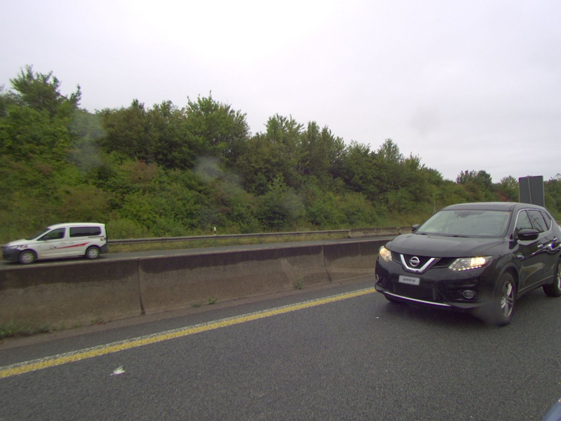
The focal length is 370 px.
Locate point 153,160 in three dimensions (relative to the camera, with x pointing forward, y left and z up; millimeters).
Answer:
(33095, 11416, 4375)

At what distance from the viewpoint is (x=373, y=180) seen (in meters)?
51.2

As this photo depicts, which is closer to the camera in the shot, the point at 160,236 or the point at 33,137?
the point at 160,236

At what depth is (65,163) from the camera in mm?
29112

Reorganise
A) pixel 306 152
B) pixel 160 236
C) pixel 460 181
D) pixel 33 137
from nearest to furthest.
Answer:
1. pixel 160 236
2. pixel 33 137
3. pixel 306 152
4. pixel 460 181

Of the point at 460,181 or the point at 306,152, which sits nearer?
the point at 306,152

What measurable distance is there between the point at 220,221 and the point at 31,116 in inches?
648

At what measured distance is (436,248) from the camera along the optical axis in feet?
16.6

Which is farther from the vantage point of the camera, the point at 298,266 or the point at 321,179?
the point at 321,179

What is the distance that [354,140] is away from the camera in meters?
57.5

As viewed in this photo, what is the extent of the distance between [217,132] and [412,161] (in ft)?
120

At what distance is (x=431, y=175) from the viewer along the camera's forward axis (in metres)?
70.3

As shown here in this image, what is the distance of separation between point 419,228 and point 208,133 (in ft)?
115

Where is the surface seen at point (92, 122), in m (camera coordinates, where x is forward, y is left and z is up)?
(31.01, 15.85, 7.18)

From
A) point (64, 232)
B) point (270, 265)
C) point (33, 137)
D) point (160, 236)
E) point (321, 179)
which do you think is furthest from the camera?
point (321, 179)

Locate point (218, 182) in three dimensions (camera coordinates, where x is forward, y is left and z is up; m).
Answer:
(34.23, 5.79, 2.47)

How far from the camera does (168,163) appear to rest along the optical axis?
33024 millimetres

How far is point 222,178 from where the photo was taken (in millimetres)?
36389

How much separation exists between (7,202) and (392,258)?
1076 inches

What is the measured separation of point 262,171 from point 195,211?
37.4 ft

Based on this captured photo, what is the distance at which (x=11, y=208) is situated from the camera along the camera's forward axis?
2371cm

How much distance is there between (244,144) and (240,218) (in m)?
12.7

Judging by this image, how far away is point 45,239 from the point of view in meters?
17.4
